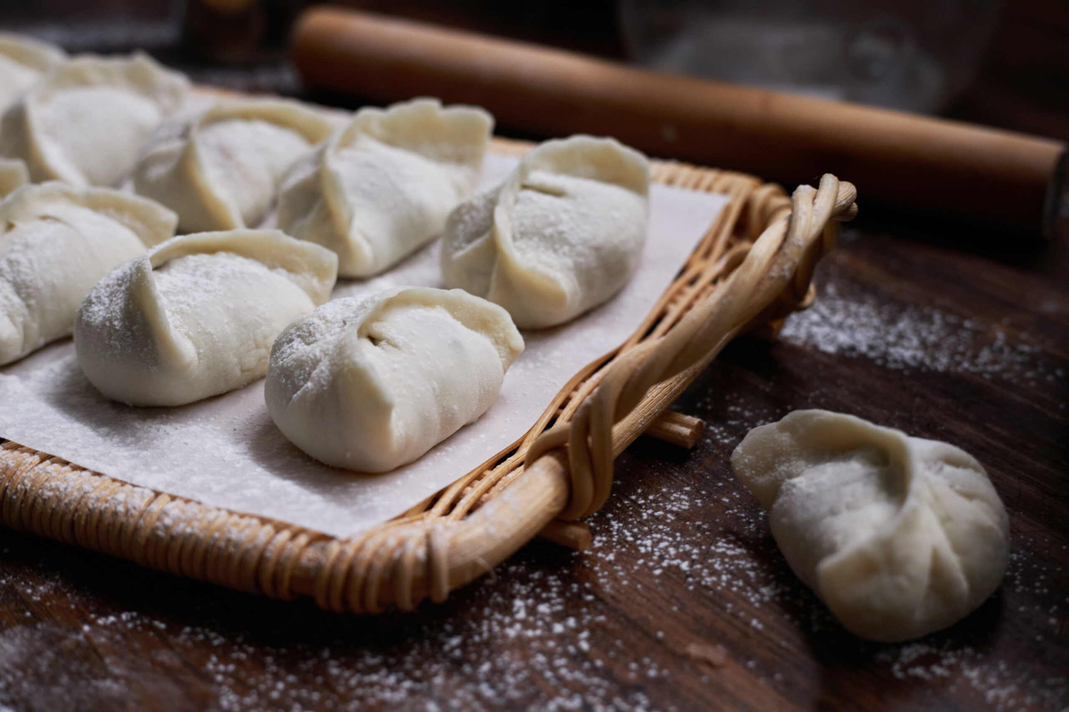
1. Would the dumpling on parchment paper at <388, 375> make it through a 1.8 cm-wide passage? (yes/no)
no
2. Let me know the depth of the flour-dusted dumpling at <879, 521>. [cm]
~29.6 cm
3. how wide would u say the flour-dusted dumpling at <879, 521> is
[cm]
~4.2 cm
